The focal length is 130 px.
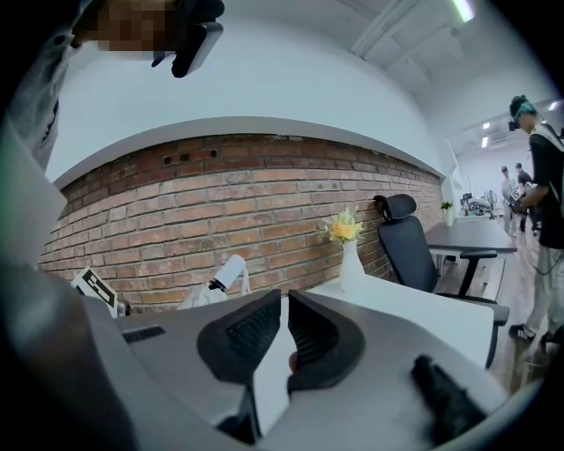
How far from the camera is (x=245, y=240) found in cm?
49.0

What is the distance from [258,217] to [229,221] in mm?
111

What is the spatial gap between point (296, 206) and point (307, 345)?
0.517 meters

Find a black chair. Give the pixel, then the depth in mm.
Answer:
(406, 237), 583 mm

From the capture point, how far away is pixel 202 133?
39.3 centimetres

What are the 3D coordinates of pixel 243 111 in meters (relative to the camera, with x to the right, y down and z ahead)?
(-0.137, -0.390, 0.364)

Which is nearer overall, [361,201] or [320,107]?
[320,107]

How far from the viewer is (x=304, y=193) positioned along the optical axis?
1.890 feet

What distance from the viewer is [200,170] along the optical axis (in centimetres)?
44.8

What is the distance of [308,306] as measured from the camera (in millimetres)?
76

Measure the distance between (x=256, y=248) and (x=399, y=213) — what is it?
2.549 feet

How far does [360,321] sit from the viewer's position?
57 millimetres

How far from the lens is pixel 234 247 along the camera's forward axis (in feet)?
1.572

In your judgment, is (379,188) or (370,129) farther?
(379,188)

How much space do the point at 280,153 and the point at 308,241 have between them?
0.409 meters

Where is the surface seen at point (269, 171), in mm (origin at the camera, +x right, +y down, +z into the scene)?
(-60, -226, 531)

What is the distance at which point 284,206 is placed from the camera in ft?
1.782

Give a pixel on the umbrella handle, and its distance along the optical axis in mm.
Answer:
(227, 271), 213 mm

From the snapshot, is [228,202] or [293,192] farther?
[293,192]
